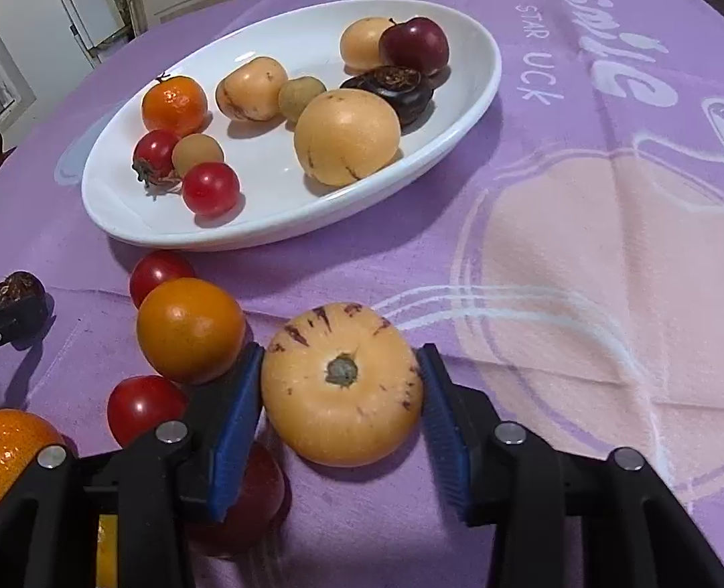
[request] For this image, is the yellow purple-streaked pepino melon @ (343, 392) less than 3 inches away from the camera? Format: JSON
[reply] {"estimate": false}
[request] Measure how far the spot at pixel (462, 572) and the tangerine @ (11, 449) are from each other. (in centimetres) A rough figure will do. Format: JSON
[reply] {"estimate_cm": 16}
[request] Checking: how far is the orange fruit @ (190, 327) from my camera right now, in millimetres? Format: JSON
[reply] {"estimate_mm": 124}
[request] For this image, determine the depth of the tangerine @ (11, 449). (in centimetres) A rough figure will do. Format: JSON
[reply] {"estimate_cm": 10}
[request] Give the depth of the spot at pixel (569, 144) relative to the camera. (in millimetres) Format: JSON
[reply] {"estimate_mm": 177}
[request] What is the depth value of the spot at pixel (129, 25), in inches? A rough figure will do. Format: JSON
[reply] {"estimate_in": 46}
